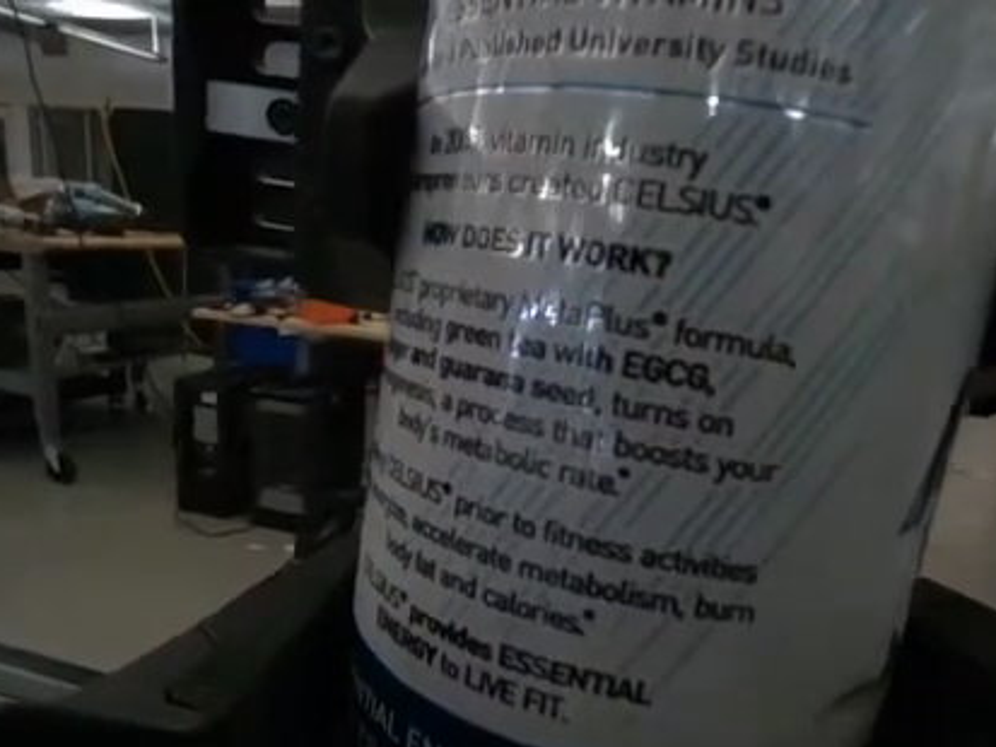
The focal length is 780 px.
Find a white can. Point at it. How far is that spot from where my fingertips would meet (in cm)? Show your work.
Where the fingertips would meet: at (603, 577), depth ≈ 11.0 cm
White can: at (715, 169), depth ≈ 5.9 cm
Ahead = object depth - fingertip depth = 5.9 - 11.0 = -5.1 cm
Right of the fingertips ≈ 0.4 cm
Down from the fingertips ≈ -4.0 cm
Distance = √(ahead² + right² + down²) = √((-5.1)² + 0.4² + (-4.0)²) = 6.5 cm
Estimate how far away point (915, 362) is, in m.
0.06
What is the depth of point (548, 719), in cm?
6.5
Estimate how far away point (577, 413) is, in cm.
6.3
